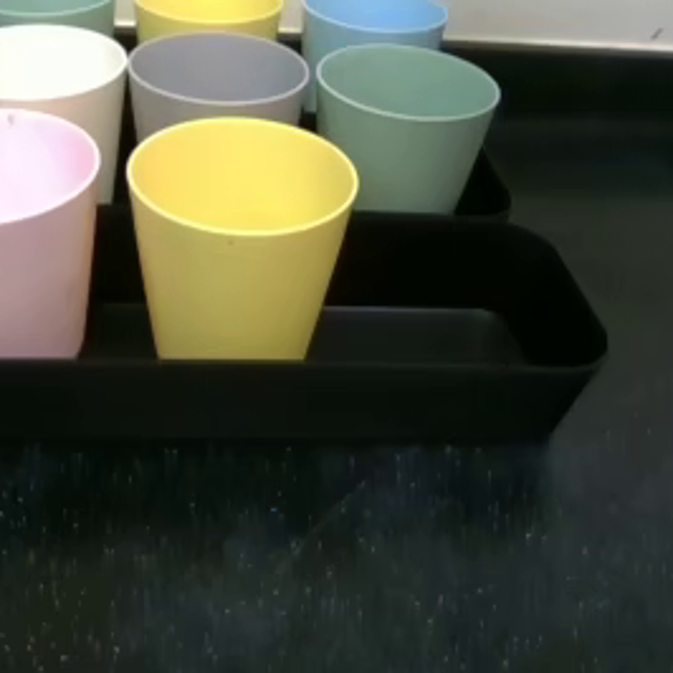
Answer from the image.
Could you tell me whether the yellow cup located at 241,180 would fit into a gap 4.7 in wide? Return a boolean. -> true
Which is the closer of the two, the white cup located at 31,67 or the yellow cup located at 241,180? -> the yellow cup
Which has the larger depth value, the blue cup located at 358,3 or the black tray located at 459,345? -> the blue cup
